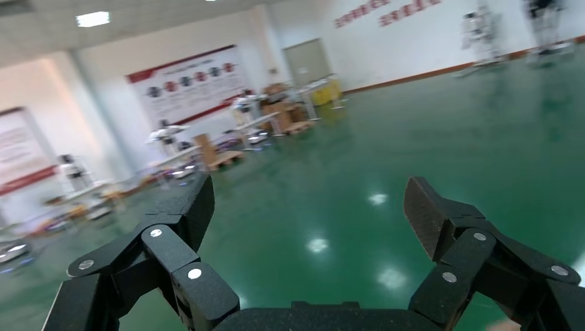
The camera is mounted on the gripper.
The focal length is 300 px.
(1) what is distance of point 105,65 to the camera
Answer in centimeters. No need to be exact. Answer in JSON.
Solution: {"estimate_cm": 673}
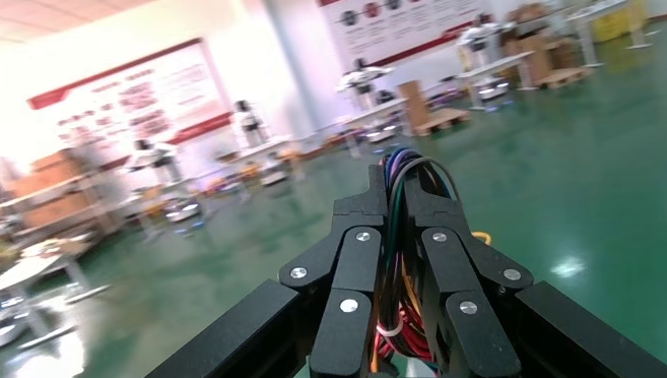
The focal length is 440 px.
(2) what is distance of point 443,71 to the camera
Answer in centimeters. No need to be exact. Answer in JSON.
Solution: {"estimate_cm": 760}
